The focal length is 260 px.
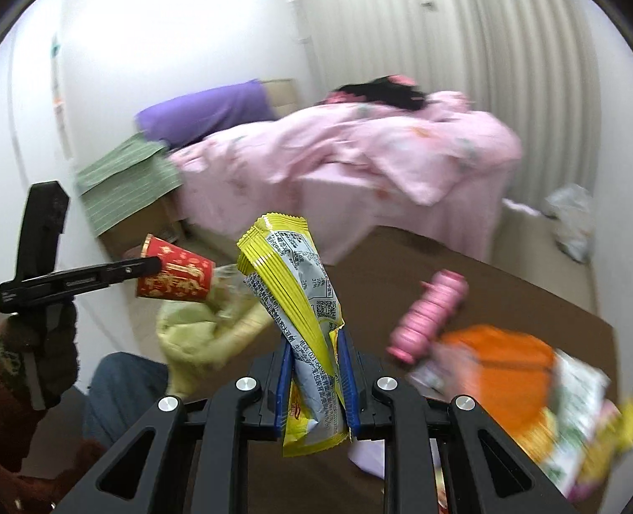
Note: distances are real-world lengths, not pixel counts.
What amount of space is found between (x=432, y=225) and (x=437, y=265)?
11.4cm

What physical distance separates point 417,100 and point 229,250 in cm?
112.4

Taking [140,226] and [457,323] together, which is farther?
[140,226]

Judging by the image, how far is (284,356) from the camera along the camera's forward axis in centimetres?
9.6

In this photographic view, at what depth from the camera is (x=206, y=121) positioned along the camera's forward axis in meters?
1.69

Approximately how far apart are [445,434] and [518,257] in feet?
4.95

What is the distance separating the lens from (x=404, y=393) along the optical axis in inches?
2.73

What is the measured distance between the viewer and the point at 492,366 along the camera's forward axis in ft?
0.59

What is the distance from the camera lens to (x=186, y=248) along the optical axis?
1.63 metres

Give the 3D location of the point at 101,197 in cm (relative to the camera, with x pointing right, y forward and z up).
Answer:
(-134.4, 116.8, 39.8)

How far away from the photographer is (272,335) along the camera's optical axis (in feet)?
0.98

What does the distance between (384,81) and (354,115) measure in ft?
0.63

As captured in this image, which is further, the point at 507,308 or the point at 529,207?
the point at 529,207

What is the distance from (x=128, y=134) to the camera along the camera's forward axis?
56.25 inches

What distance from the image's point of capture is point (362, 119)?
655 mm

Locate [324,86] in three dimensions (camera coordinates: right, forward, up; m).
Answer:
(0.093, 2.376, 1.864)

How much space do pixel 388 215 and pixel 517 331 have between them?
1.103ft

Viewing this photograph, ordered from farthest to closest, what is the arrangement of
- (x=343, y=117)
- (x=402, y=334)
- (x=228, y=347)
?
(x=343, y=117) → (x=228, y=347) → (x=402, y=334)

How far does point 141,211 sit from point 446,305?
6.744ft

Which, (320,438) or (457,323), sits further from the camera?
(457,323)

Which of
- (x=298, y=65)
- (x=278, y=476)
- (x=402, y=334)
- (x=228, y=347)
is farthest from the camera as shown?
(x=298, y=65)

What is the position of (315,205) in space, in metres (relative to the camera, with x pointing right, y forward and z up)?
(-0.003, 0.654, 0.132)

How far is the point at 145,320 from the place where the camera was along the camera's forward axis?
3.631ft
